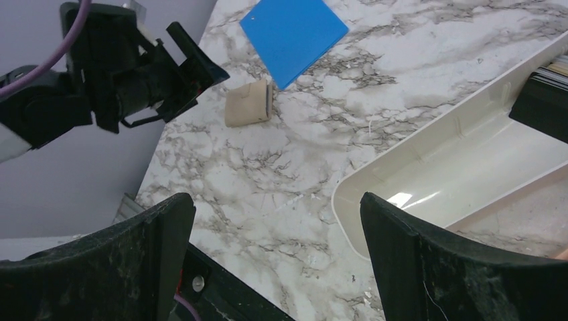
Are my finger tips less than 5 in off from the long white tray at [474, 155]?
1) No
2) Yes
1

